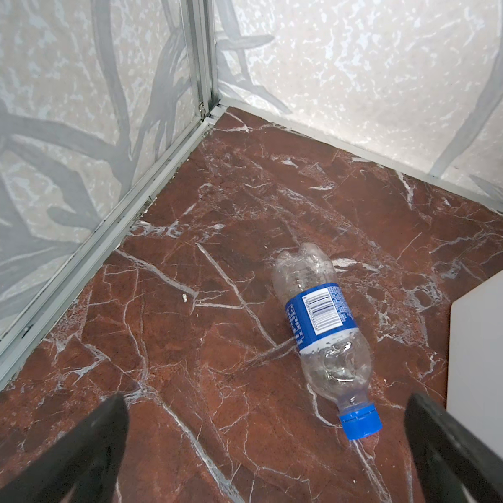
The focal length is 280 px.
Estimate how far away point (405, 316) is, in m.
0.31
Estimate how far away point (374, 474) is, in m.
0.24
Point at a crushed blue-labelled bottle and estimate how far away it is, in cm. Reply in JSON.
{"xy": [331, 343], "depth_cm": 23.5}
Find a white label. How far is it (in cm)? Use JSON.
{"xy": [323, 313], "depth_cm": 24.3}
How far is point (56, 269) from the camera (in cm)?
34.6
